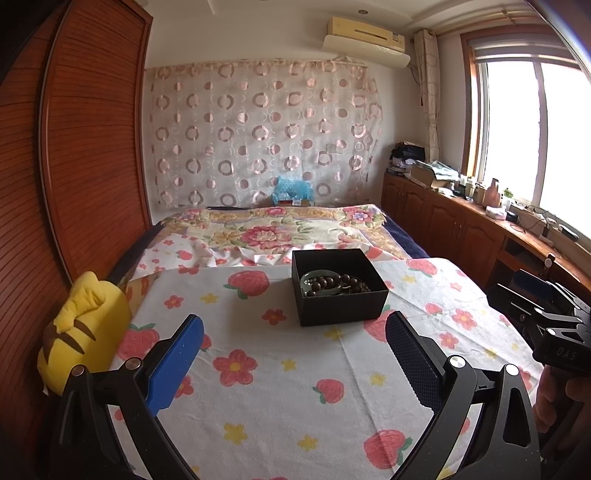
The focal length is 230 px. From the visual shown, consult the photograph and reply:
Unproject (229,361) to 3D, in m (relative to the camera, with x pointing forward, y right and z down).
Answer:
(0.257, -0.083, 0.140)

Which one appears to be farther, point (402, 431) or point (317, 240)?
point (317, 240)

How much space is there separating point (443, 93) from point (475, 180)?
925 millimetres

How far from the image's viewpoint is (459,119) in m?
1.400

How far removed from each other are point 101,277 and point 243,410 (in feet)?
2.971

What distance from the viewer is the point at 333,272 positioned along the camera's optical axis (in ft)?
1.283

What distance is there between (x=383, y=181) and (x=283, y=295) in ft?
7.384

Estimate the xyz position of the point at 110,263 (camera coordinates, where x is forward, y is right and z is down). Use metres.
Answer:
(0.771, -0.830, 0.054)

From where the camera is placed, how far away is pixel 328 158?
206.3cm

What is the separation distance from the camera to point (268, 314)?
33.8cm

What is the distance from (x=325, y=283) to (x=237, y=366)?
0.176 m

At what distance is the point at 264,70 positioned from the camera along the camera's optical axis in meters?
1.567

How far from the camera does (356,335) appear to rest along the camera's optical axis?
0.994ft

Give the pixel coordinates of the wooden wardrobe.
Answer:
(74, 148)

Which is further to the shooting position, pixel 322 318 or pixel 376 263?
pixel 376 263

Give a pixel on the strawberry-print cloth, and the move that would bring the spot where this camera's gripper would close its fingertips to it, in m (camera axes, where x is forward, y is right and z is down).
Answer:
[281,369], offset (0.122, -0.017, 0.111)

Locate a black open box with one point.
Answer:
[342, 310]

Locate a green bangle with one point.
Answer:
(320, 276)

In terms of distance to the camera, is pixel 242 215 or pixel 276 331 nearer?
pixel 276 331

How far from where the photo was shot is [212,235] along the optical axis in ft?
3.937

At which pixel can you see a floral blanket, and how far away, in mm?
(273, 229), 1297 mm

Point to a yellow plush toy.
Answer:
(85, 325)

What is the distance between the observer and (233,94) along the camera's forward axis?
5.382 feet
